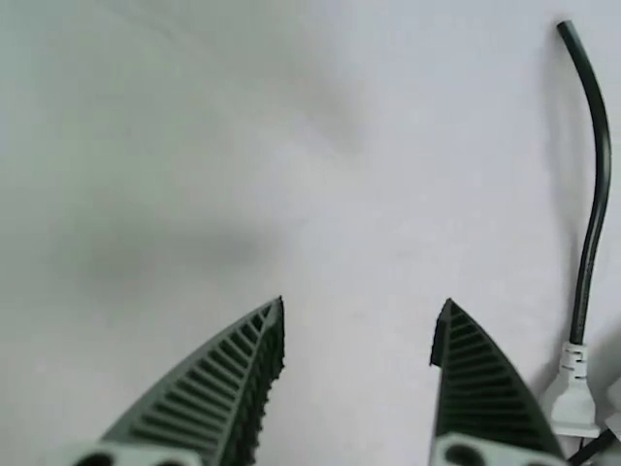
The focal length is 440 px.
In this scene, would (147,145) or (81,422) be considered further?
(81,422)

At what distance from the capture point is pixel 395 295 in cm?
18.0

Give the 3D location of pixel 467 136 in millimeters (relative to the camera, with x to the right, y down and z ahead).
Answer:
(59, -37, 167)

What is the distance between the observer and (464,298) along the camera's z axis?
18.0cm

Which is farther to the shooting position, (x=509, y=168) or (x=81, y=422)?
(x=81, y=422)

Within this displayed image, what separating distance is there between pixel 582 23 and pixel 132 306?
0.205 metres

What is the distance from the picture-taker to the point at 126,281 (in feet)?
0.597

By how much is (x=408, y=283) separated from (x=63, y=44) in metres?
0.162

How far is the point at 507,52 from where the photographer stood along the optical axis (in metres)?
0.161

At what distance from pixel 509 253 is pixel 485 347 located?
0.276 ft

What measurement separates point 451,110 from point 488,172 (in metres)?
0.028

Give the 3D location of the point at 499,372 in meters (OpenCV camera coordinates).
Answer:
(0.041, 0.030, 0.095)

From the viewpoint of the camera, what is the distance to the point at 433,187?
0.562 ft

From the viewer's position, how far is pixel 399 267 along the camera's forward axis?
17.8 centimetres

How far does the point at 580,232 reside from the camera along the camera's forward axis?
0.570 ft

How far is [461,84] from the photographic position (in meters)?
0.163

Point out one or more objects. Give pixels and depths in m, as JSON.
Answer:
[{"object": "white plug", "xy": [572, 389], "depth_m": 0.178}]
